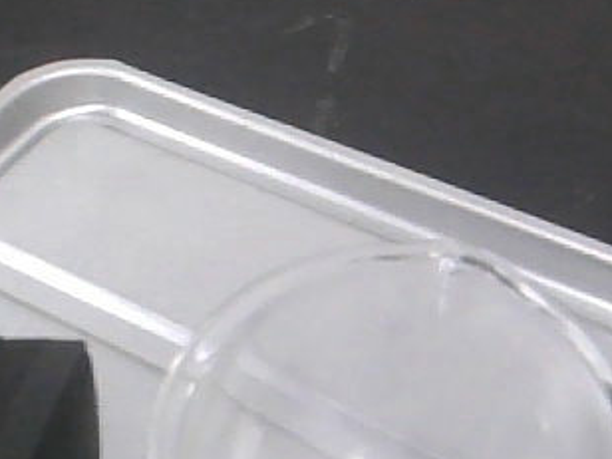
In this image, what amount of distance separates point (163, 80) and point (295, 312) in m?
0.08

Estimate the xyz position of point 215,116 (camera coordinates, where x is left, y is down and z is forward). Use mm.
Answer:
(20, -25, 221)

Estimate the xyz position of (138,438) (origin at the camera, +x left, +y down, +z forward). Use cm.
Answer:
(2.8, 3.5, 17.2)

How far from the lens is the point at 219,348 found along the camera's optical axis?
0.19 metres

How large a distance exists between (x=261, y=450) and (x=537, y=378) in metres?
0.05

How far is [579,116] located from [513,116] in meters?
0.02

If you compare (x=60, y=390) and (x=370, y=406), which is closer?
(x=60, y=390)

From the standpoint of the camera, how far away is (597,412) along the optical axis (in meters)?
0.13

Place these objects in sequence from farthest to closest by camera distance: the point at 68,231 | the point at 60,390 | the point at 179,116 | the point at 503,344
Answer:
the point at 179,116, the point at 68,231, the point at 503,344, the point at 60,390

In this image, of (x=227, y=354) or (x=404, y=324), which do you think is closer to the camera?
(x=404, y=324)

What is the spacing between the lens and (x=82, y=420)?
0.11 m

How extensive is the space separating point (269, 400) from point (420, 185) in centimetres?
5.7

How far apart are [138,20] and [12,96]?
42 mm

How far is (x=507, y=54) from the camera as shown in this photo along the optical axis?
247 millimetres

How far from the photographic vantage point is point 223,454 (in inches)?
6.99

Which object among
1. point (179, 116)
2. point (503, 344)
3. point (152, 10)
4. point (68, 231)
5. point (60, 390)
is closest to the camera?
point (60, 390)

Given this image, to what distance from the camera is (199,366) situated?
194mm

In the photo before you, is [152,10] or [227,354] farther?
[152,10]

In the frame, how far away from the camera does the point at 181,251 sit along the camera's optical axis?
19.7 centimetres

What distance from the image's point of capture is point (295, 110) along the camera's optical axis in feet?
0.76

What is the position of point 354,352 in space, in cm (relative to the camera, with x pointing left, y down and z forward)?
(-0.8, 2.0, 16.6)

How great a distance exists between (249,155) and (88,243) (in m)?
0.04

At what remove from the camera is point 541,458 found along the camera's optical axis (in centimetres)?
17.6
